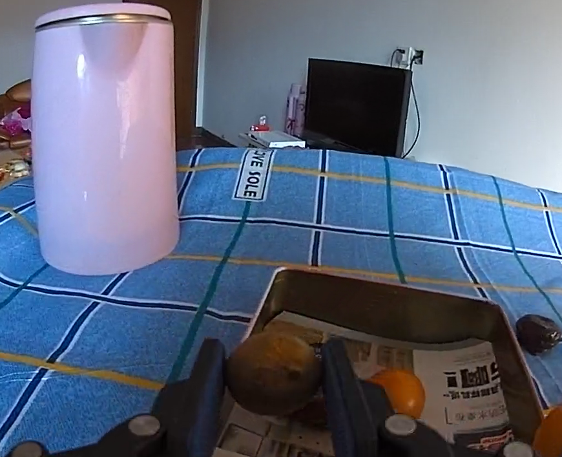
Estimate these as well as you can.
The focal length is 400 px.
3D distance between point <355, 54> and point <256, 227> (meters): 1.94
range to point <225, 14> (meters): 3.53
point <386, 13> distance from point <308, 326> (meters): 1.97
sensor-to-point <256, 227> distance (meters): 0.40
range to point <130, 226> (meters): 0.30
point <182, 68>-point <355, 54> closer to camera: point <355, 54>
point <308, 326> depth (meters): 0.25
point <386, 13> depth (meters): 1.76
